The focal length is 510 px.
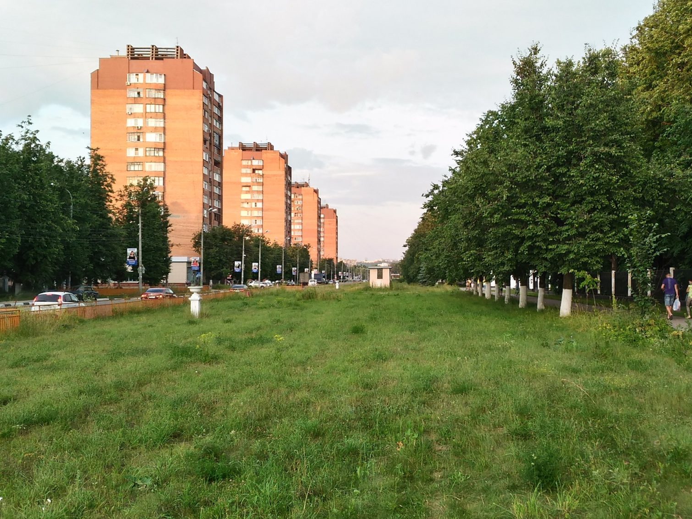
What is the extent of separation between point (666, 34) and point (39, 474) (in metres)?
31.0

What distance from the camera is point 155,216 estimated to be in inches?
2403

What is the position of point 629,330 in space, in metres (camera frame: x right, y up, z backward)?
(6.73, -1.68, -11.79)

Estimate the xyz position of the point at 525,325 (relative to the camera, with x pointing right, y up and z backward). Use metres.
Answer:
(5.77, -2.13, -16.14)

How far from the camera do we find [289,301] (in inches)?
1336

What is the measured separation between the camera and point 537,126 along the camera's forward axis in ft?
66.6

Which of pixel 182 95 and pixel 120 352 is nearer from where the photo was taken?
pixel 120 352

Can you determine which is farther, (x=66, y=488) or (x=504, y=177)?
(x=504, y=177)

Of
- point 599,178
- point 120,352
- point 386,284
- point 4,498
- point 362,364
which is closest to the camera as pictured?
point 4,498

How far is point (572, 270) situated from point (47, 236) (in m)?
38.9

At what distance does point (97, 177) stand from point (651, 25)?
5037cm

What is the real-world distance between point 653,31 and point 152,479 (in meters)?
30.9

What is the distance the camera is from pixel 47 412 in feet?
21.4

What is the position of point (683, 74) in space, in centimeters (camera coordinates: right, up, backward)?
(1691, 929, -2479)

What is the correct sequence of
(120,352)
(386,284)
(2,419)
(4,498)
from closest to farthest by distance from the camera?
(4,498)
(2,419)
(120,352)
(386,284)

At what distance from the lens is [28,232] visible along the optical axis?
40291 millimetres

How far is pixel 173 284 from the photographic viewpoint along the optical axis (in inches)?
3131

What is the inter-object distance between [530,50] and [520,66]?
102cm

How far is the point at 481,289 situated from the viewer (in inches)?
2221

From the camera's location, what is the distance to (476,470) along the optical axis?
452 centimetres

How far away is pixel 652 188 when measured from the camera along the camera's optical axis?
18.0 m

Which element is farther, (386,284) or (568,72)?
(386,284)

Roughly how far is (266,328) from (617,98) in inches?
610
